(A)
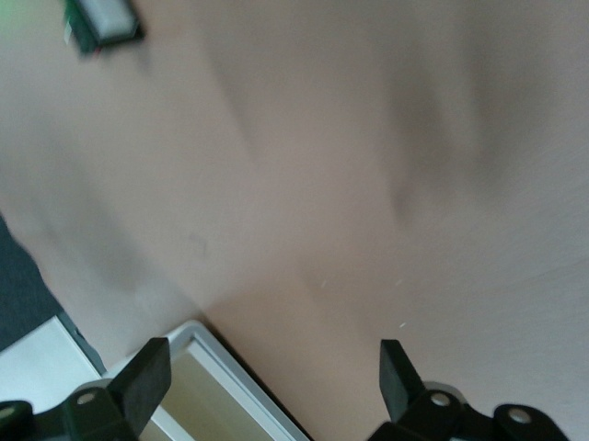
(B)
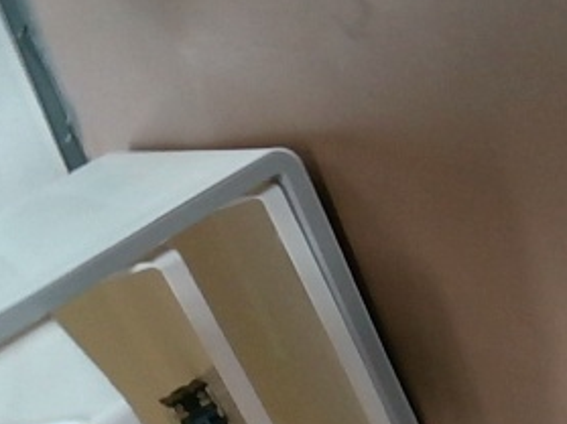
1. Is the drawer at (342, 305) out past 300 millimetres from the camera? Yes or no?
yes
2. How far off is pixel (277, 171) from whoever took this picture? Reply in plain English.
409 millimetres from the camera.
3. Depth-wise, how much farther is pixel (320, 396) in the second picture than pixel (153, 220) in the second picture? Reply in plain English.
130 millimetres.
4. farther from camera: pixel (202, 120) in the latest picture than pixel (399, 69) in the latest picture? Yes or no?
yes
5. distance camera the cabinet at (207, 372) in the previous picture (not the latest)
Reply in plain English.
375 millimetres or so.
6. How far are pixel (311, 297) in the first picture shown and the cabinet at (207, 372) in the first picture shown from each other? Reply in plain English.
Roughly 181 millimetres.
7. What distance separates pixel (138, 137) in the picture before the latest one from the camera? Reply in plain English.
282 millimetres or so.
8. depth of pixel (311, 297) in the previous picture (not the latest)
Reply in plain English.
That's 269 millimetres.
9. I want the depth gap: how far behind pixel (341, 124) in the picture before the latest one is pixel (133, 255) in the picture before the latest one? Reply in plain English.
It's 213 millimetres deeper.
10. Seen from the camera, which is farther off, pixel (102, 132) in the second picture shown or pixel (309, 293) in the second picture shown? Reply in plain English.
Farther: pixel (102, 132) in the second picture shown
